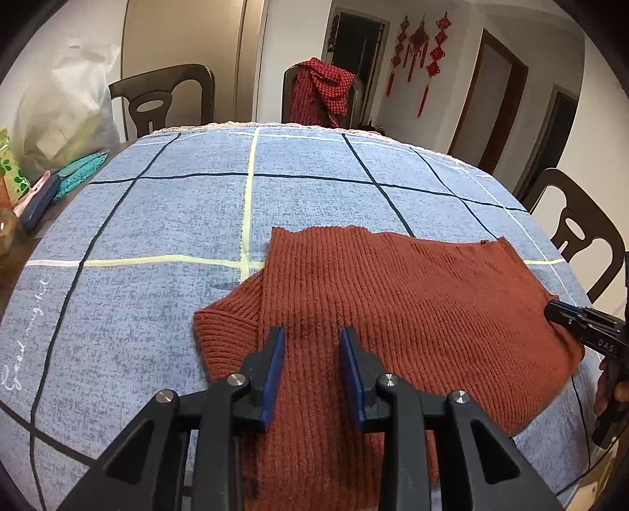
Q: The spot at pixel (148, 204) vs the spot at pixel (275, 117): is the first one nearer the camera?
A: yep
Q: Which sits further from the lens, the spot at pixel (143, 158) or the spot at pixel (350, 463)?
A: the spot at pixel (143, 158)
Q: For the spot at pixel (427, 141) and the spot at pixel (446, 263), which is farther from the camera?
A: the spot at pixel (427, 141)
Q: Less than 30 inches from the camera: is that where the spot at pixel (190, 141) is?
A: yep
Q: What's the length of the vector from the spot at pixel (190, 141) to the spot at pixel (427, 141), in inches?
A: 96.9 inches
